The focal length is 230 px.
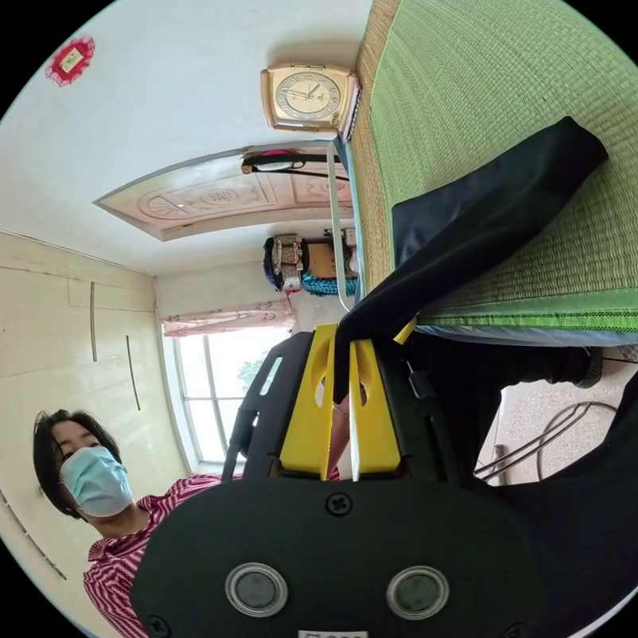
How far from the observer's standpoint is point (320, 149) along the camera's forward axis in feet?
4.96

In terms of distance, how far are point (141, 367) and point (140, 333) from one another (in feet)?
2.31

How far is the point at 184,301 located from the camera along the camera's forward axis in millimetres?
4271

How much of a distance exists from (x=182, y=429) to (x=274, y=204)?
518.8cm

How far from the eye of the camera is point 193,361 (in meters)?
4.62

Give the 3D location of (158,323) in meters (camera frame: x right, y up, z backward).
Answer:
(-3.581, -0.051, -4.366)

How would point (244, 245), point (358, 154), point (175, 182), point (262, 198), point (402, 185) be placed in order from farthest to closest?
point (244, 245), point (262, 198), point (175, 182), point (358, 154), point (402, 185)

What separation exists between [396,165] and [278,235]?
2778 millimetres

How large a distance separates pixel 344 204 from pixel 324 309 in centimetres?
196.4

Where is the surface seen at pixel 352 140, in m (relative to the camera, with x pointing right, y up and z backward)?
(0.179, 1.109, -1.141)

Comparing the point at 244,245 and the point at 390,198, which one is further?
the point at 244,245

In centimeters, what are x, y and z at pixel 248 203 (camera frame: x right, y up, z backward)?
(-87.0, 139.0, -248.2)

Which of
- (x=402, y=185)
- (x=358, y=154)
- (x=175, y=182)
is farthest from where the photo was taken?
(x=175, y=182)

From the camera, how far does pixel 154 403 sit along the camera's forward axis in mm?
4009

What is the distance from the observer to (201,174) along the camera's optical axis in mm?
1720

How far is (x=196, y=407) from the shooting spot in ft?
15.38

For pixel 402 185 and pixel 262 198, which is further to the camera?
pixel 262 198

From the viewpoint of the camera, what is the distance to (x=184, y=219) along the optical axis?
2.62 m

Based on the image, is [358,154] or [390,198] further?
[358,154]

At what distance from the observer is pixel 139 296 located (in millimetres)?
3957

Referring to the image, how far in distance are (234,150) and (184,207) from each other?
1.20 meters

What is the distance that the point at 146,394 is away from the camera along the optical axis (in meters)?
3.84

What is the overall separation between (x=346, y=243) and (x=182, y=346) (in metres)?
4.15
